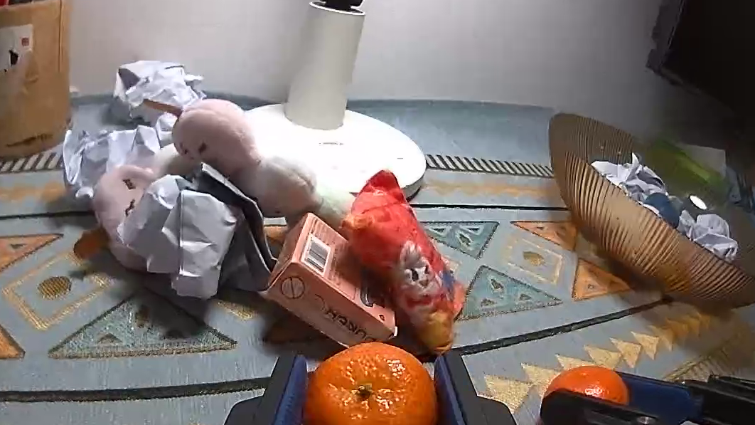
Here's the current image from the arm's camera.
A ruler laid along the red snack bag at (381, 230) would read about 80 mm.
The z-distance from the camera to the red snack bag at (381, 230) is 179 mm.
